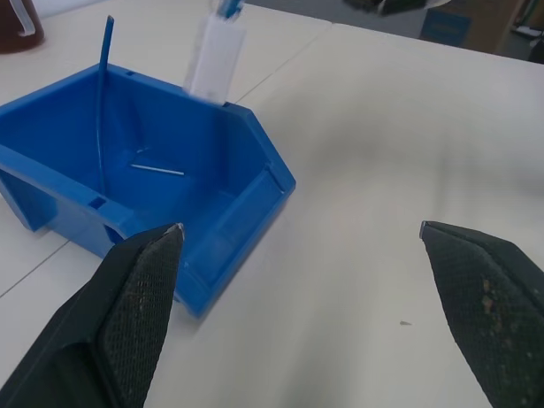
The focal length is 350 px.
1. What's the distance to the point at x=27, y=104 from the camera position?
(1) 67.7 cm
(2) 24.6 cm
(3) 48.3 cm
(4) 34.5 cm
2
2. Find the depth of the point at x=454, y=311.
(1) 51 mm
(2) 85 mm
2
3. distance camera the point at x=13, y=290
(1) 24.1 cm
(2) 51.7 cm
1
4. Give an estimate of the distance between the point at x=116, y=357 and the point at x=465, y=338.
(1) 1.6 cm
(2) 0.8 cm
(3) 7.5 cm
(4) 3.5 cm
3
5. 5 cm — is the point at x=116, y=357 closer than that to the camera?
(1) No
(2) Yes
1
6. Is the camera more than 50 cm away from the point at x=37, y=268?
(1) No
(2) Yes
1
